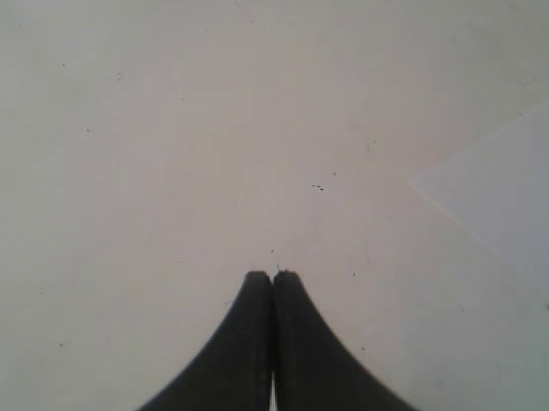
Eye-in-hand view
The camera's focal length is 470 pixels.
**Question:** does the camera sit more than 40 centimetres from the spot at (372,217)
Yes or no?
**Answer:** No.

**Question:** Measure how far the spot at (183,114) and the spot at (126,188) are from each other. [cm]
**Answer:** 6.1 centimetres.

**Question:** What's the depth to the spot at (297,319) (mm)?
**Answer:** 93 millimetres.

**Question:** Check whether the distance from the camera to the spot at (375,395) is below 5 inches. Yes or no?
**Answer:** Yes.

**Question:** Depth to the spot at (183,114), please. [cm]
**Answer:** 28.2 centimetres.

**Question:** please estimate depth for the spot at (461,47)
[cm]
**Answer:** 30.9 centimetres.

